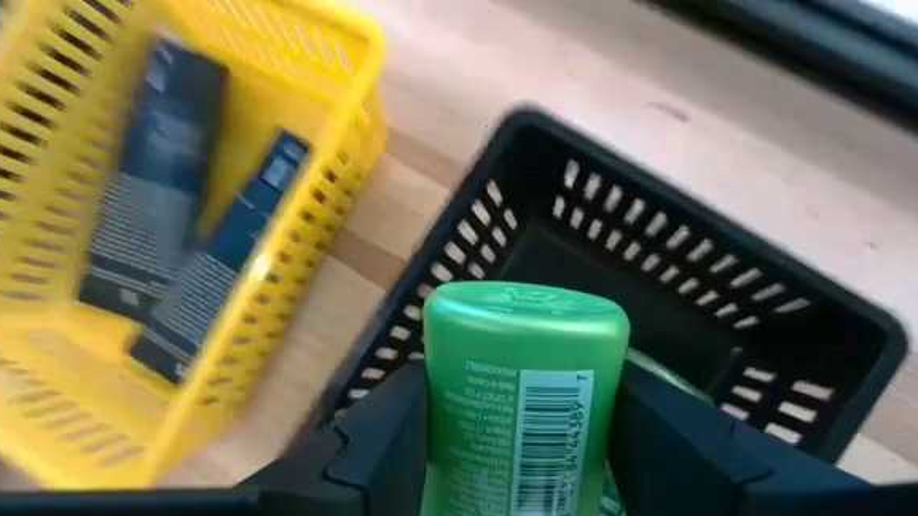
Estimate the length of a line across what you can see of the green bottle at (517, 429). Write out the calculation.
Real size ≈ 3.1 cm
Edge pixels: (431, 426), (608, 433)
Apparent size = √((608 − 431)² + (433 − 426)²) = 177 px
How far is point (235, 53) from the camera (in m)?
0.19
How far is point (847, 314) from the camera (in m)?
0.12
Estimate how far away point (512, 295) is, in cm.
9.6
